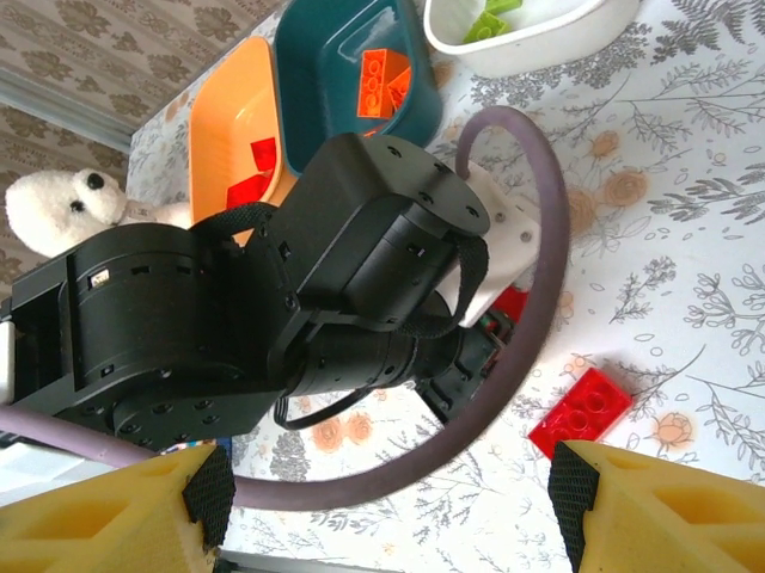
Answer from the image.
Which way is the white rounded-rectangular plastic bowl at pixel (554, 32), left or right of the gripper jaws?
right
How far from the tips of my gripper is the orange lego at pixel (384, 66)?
43.7cm
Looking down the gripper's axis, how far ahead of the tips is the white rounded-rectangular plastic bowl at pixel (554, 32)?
29.9cm
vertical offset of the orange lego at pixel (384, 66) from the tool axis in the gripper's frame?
up by 7.5cm
